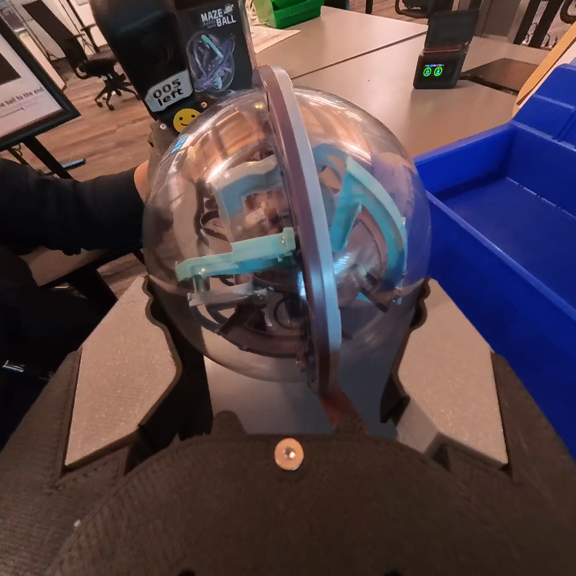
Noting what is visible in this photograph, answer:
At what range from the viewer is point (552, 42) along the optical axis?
6.804ft

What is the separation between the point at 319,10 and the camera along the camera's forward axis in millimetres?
931

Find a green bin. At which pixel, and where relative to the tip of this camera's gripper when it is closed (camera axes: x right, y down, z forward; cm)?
(293, 12), offset (2.0, -101.7, 75.3)

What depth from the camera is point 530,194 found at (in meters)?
0.277

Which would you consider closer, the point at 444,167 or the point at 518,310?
the point at 518,310

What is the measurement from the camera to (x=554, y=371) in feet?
0.420

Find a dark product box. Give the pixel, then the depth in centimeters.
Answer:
(218, 40), 47.9 centimeters

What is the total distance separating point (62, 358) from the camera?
0.907ft

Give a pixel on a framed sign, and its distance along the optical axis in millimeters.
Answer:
(28,93), 534 millimeters

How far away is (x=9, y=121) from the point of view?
53.2cm

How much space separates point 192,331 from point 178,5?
2.127 feet

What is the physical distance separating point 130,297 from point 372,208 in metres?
0.105

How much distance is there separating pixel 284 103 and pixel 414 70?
661 millimetres

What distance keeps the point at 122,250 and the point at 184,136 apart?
0.433 m

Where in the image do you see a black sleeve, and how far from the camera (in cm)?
[62,212], 35.2 cm

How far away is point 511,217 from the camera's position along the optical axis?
0.264m

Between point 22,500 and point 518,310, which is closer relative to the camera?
point 22,500

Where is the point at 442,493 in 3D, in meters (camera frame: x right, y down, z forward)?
(0.029, 0.038, 0.045)

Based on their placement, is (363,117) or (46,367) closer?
(363,117)

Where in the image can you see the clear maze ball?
(280, 224)

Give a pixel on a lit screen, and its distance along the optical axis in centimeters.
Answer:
(436, 68), 43.8 centimeters

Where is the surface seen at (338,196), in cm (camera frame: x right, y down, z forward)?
(1.8, -3.3, 8.7)

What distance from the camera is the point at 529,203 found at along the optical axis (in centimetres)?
27.1
